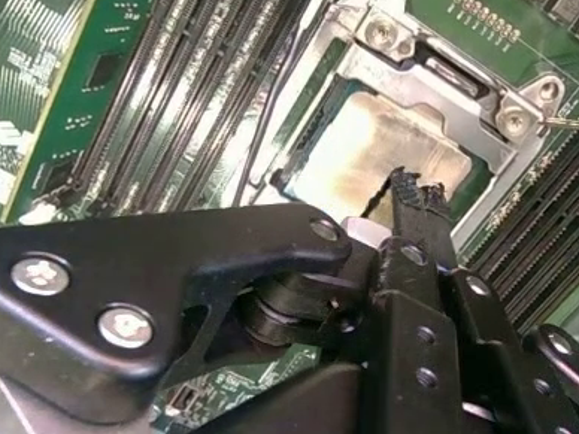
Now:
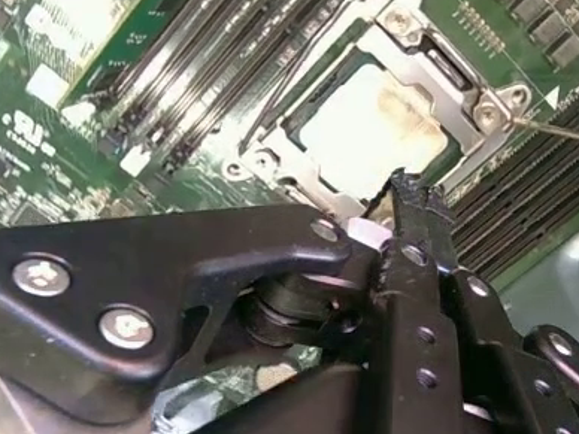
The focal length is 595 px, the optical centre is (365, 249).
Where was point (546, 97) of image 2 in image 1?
out of view
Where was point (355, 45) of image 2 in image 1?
[337, 72]
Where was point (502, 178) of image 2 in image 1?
[546, 190]
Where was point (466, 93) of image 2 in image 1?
[482, 100]
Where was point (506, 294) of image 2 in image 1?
[577, 320]
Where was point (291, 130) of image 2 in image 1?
[284, 185]
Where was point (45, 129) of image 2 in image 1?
hidden
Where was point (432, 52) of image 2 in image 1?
[430, 61]
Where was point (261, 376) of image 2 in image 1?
out of view
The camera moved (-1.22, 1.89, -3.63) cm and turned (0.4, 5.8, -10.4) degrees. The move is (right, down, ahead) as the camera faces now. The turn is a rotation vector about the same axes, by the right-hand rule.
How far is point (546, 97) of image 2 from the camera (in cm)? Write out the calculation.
In image 1: out of view, so can't triangulate
Estimated depth ≈ 21.5 cm
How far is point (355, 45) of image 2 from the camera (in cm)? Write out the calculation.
In image 1: (337, 72)
Lens distortion: small
With the camera's turn undone = (337, 72) rotated by (-0.4, -5.8, 10.4) degrees = (309, 68)
Shift in x = 309 − 355 = -46 px
Pixels from centre = 309 − 365 = -56 px
Depth = (focal length × move right − pixels from centre × move ahead) ÷ shift = (595 × (-1.22) − (-56) × (-3.63)) ÷ (-46) = (-725.9 − 203.28) ÷ (-46) = -929.18 ÷ (-46) = 20.2 cm
